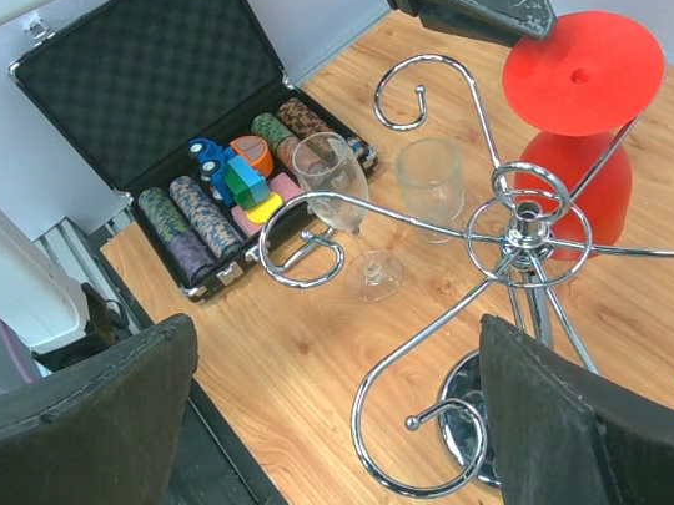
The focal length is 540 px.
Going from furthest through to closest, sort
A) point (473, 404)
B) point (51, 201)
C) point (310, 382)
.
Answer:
point (51, 201) → point (310, 382) → point (473, 404)

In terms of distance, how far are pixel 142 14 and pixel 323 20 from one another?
0.32 m

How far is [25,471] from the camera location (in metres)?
0.07

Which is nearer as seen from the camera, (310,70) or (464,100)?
(464,100)

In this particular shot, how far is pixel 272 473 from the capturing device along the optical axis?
0.54 metres

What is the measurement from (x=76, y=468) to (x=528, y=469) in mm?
80

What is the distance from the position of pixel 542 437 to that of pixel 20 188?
830mm

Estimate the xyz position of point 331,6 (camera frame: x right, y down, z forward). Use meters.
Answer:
(-0.008, -0.407, 0.893)

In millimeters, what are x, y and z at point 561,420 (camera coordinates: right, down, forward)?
(35, 27, 83)

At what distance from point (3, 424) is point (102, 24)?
2.316ft

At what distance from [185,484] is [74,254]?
39.0cm

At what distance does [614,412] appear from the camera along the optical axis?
0.08m

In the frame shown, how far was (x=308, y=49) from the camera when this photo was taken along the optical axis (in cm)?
91.4

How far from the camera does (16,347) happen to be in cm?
71.4

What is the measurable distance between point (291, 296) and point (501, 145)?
1.081ft

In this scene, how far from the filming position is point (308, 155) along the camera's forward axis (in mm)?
665

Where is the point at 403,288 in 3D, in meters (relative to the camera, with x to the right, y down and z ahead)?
(0.077, 0.042, 0.613)

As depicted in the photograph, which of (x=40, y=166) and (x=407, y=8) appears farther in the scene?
(x=40, y=166)

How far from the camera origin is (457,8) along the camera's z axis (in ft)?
0.91

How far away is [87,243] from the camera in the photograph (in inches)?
31.51

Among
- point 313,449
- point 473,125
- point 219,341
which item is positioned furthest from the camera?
point 473,125

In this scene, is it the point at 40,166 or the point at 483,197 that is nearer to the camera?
the point at 483,197

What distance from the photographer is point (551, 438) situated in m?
0.09
